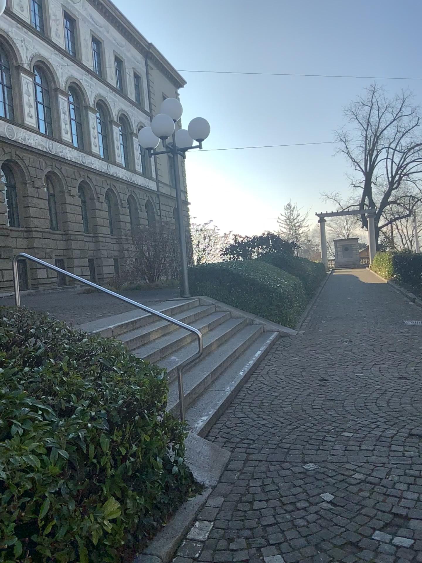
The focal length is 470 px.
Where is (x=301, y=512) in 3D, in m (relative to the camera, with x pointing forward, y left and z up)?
(2.88, -0.56, -1.46)

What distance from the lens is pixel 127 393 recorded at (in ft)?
9.12

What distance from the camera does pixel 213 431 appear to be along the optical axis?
14.1ft

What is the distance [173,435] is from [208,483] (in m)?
0.48

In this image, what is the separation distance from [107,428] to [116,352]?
0.82 m

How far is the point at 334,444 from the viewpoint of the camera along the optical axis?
151 inches

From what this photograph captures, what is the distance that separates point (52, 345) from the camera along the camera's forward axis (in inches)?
118

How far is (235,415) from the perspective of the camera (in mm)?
4648

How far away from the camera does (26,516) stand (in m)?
1.83

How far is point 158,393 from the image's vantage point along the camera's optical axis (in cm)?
313

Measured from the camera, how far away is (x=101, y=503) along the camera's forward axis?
2.30 m

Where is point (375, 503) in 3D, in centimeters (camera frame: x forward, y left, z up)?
(290, -103, -142)

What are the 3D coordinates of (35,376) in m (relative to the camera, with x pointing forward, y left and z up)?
(2.54, 0.95, -0.55)

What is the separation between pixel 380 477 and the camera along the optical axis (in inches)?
127

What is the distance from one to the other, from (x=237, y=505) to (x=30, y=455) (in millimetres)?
1563
